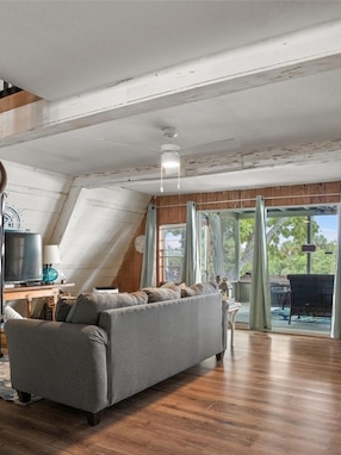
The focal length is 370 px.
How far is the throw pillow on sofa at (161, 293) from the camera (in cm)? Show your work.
Edges: (146, 294), (180, 291)
Real size ≈ 32.6 cm
Size in the image = sqrt((180 - 146)^2 + (294 - 291)^2) = 34 px
Distance = focal length * real size / size in the image = 370 * 32.6 / 34 = 354.8 cm
